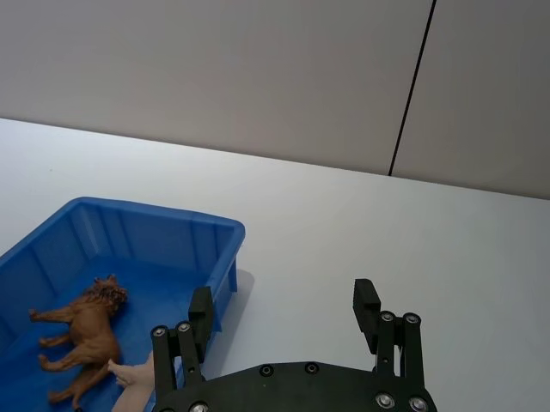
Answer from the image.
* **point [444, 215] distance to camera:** 44.2 centimeters
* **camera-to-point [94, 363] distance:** 25.7 centimeters
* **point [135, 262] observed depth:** 35.5 centimeters
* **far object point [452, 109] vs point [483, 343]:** point [452, 109]
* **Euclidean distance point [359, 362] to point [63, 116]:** 63.9 centimeters
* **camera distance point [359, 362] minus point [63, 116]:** -33.4 centimeters
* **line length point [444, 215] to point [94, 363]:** 42.1 centimeters
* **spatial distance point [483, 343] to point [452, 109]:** 30.3 centimeters
